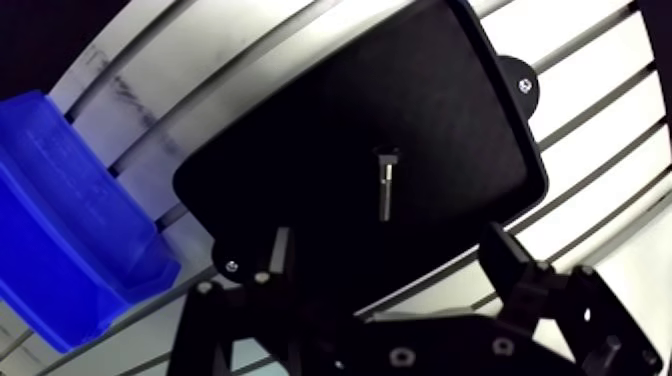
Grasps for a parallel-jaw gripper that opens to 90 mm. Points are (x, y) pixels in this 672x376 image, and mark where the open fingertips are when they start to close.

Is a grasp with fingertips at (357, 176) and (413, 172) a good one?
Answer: Yes

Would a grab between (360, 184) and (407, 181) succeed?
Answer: Yes

